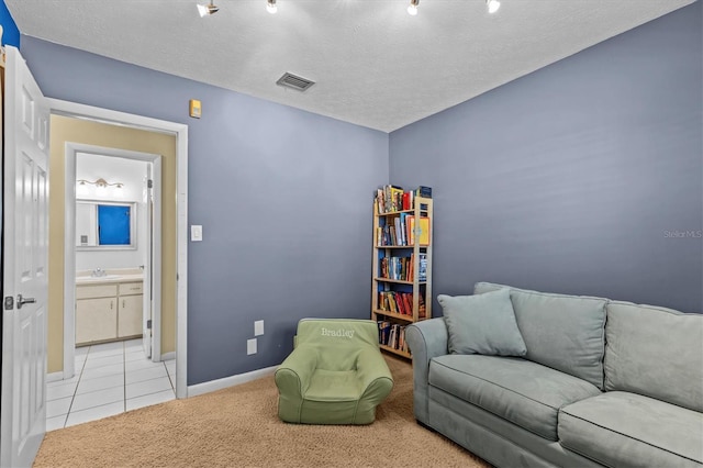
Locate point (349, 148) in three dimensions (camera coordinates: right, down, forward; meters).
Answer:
(-0.02, -0.92, 3.66)

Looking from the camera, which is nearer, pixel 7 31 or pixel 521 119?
pixel 7 31

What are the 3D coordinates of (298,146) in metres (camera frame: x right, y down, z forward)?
(-0.52, -0.85, 3.28)

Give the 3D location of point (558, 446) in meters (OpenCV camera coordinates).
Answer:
(0.92, 0.95, 1.51)

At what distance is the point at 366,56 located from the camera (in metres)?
2.38

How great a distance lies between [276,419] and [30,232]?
1786 millimetres

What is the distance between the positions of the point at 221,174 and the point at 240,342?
56.9 inches

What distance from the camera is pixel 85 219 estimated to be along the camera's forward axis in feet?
14.0

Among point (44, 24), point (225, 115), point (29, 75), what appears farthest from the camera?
point (225, 115)

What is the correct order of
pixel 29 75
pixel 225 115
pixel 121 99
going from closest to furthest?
pixel 29 75, pixel 121 99, pixel 225 115

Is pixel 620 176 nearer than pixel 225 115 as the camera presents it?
Yes

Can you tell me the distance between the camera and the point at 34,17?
78.1 inches

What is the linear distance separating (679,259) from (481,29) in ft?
5.78

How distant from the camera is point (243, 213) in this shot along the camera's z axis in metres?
2.96

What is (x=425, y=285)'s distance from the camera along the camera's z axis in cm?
339

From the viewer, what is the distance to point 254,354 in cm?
300

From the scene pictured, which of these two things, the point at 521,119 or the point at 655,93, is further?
the point at 521,119

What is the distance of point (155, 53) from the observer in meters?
2.35

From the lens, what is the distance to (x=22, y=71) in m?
1.61

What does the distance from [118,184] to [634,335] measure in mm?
5413

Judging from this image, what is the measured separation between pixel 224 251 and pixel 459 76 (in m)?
2.38

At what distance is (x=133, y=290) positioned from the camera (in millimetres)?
4102

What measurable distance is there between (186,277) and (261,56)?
1.74m
